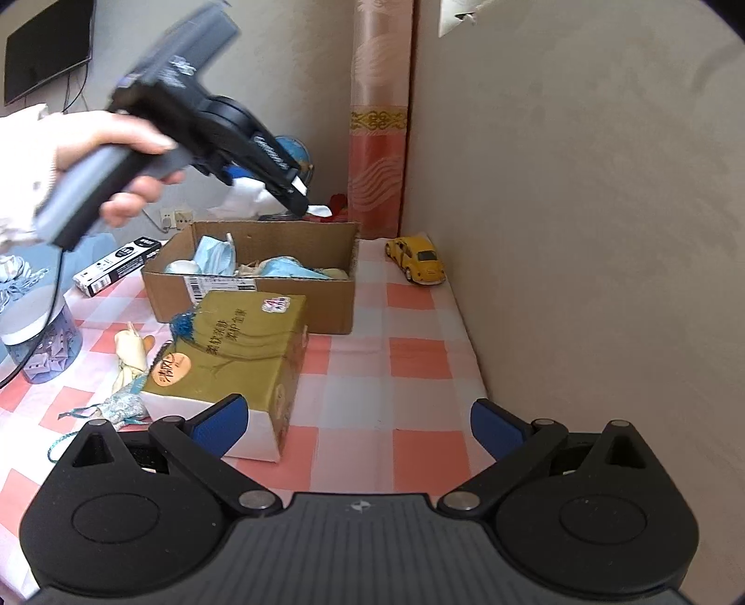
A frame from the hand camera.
For the yellow toy car, the width is 5.0 centimetres.
The straight-line distance between the cardboard box seen at (319, 246) and the yellow toy car seen at (415, 255) is 12.0 centimetres.
